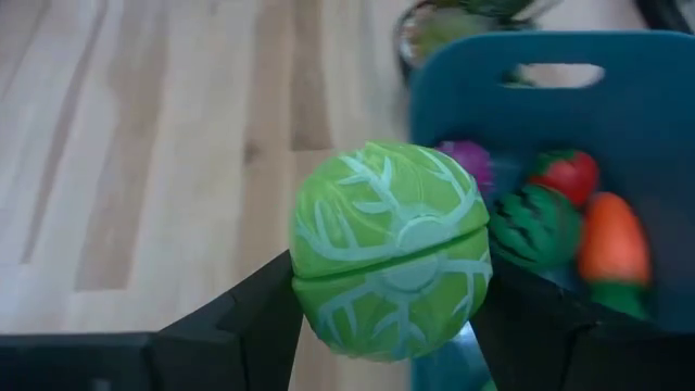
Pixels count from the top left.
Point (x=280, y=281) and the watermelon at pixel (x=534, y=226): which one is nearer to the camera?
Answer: Point (x=280, y=281)
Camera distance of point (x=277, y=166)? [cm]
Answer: 31.4 centimeters
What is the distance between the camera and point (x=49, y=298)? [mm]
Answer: 281 millimeters
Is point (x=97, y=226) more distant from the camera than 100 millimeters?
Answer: Yes
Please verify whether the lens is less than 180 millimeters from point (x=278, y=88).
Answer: No
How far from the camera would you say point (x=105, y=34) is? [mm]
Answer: 392 millimeters
